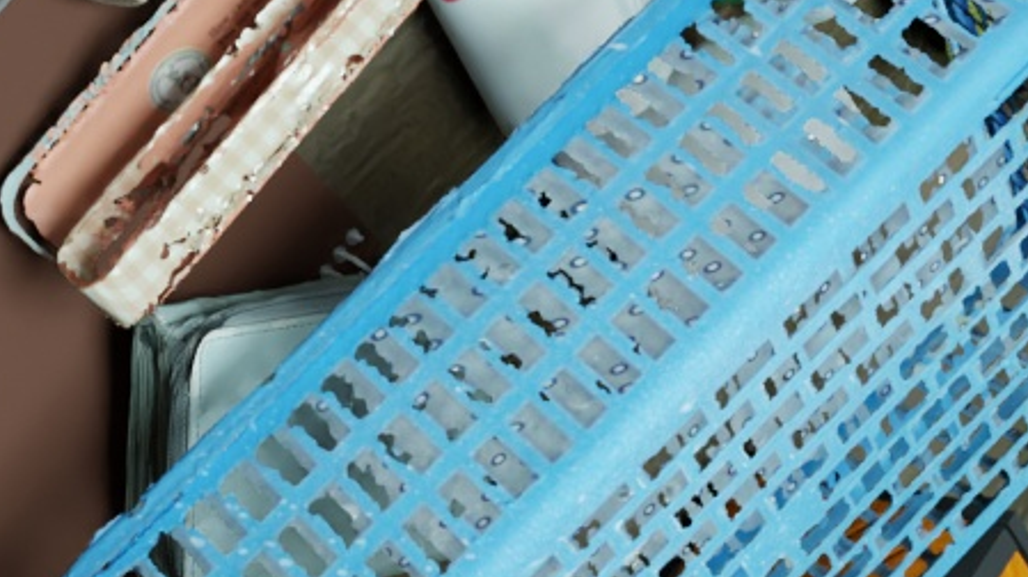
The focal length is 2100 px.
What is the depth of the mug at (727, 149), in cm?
78.7
